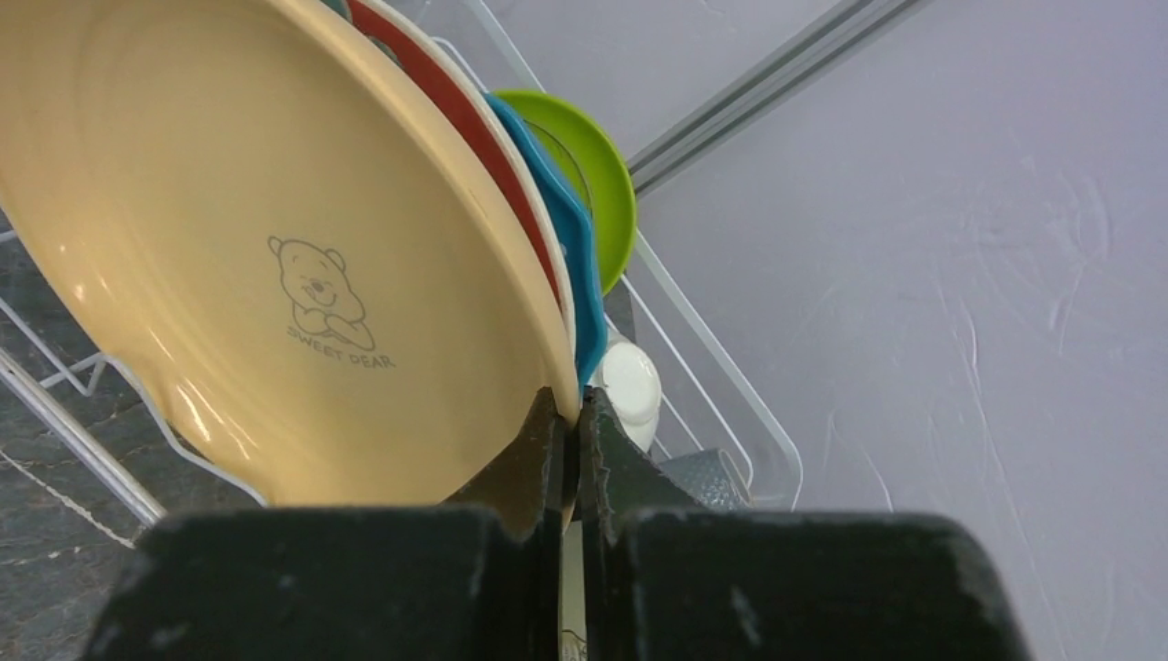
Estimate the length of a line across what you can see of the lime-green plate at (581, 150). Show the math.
Physical size ≈ 11.0 cm
Edges: (541, 93), (629, 256)
Size in the image = √((629 - 541)² + (256 - 93)²) = 185 px
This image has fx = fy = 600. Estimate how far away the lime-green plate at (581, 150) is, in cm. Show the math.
Distance from the camera = focal length · physical size / size in the image = 600 · 11.0 / 185 = 35.7 cm
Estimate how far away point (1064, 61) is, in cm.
36.3
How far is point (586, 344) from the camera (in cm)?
24.2
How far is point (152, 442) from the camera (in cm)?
27.8
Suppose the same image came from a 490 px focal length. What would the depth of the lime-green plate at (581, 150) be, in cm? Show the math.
Distance from the camera = focal length · physical size / size in the image = 490 · 11.0 / 185 = 29.1 cm
